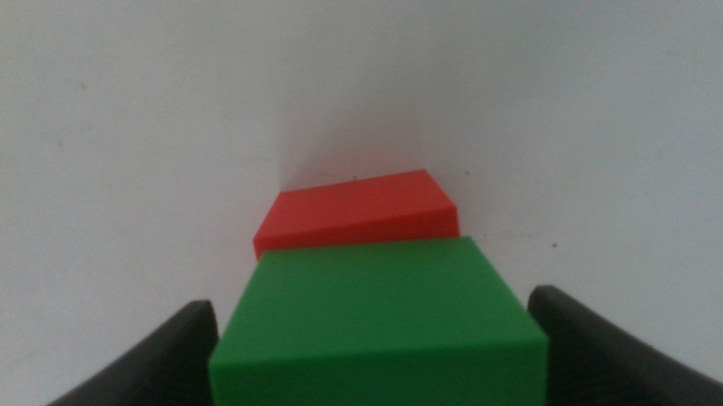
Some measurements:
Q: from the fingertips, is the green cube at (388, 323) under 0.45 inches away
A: No.
